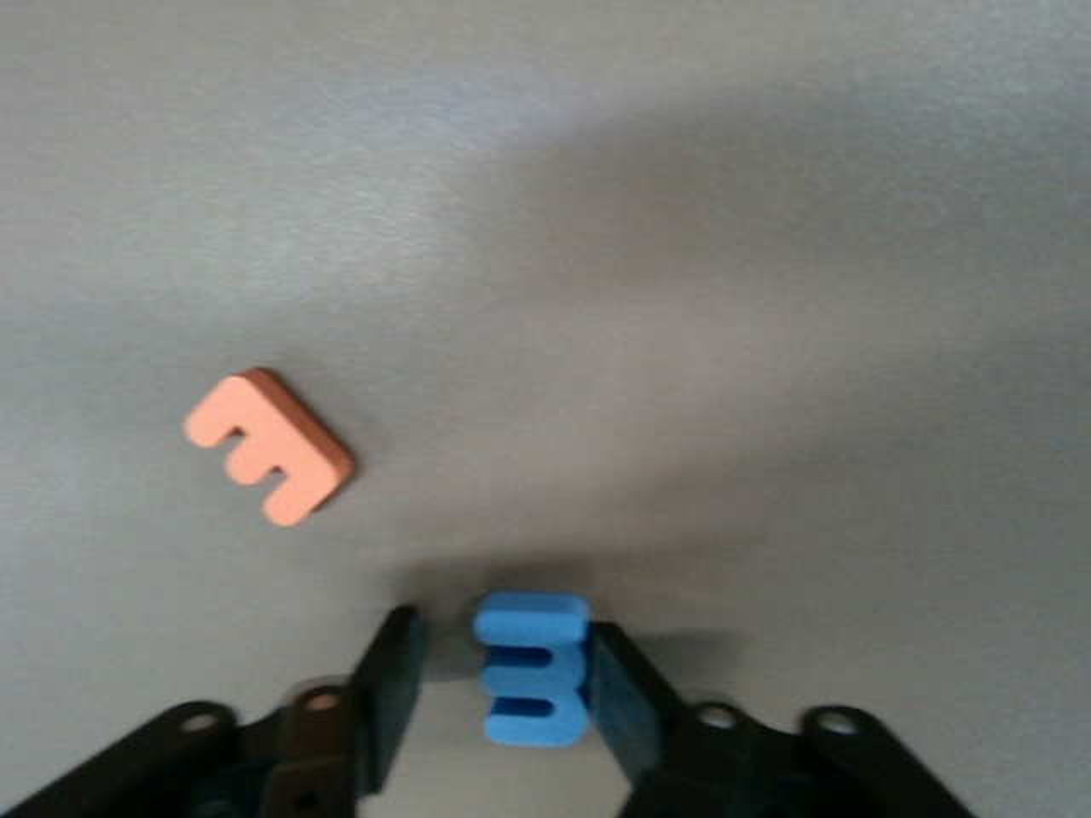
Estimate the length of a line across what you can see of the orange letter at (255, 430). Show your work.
Physical span: about 3.3 cm
Endpoints: (213, 388), (325, 500)
Span in pixels = sqrt((325 - 213)^2 + (500 - 388)^2) = 158 px
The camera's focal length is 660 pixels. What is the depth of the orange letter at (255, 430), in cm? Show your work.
Distance from the camera = focal length * physical span / span in pixels = 660 * 3.3 / 158 = 13.8 cm
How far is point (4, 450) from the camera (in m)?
0.152
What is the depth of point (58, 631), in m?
0.167
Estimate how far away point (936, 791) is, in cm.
9.2
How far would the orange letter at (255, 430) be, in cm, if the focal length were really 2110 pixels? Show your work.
Distance from the camera = focal length * physical span / span in pixels = 2110 * 3.3 / 158 = 44.1 cm
